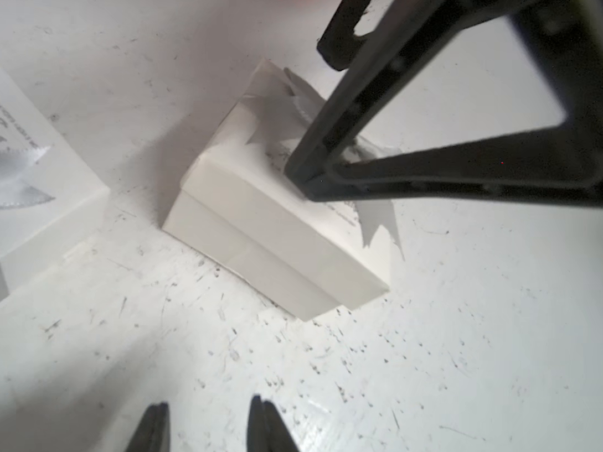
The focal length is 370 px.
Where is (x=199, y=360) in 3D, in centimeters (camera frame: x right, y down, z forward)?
(-3.8, 4.7, 13.5)

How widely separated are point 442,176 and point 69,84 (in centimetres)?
15.3

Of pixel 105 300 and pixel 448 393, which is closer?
pixel 105 300

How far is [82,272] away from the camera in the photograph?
4.80 inches

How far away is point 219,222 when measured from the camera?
0.434 ft

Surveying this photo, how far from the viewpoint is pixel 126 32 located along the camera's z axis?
17.9 centimetres

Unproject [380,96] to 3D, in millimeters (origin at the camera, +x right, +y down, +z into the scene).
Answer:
(16, -27, 88)

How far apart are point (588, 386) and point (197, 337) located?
230mm

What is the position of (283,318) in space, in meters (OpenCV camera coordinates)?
(-0.010, 0.036, 0.163)

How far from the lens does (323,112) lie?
0.10 metres

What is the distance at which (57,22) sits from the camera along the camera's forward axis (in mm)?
157

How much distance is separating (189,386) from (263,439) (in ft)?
0.19

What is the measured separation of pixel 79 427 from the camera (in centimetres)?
10.5

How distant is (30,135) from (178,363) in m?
0.09

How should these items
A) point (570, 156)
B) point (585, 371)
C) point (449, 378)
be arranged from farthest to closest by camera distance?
1. point (585, 371)
2. point (449, 378)
3. point (570, 156)

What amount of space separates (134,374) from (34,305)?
41mm

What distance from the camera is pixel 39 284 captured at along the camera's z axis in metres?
0.11

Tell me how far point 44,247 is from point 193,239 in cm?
6.0

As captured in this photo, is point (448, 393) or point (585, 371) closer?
point (448, 393)

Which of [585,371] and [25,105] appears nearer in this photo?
[25,105]

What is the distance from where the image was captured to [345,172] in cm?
11.0

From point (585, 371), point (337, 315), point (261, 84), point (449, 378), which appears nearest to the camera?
point (261, 84)

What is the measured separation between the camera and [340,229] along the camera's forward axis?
5.03 inches
